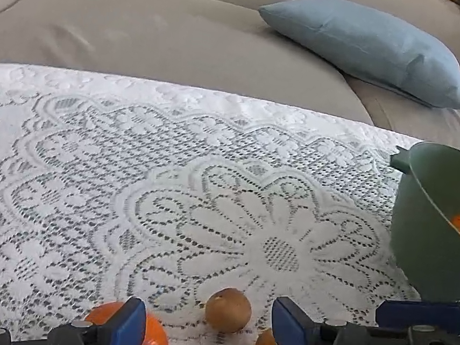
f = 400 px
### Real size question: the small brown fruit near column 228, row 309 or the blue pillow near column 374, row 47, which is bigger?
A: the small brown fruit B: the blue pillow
B: the blue pillow

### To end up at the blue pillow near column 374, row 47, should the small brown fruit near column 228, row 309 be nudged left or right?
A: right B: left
A: right

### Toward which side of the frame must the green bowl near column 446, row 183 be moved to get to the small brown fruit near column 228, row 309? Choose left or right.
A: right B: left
B: left

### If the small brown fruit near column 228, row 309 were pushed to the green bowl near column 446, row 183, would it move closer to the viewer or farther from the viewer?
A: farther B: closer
A: farther

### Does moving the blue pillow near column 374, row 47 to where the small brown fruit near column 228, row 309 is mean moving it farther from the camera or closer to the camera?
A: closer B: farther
A: closer

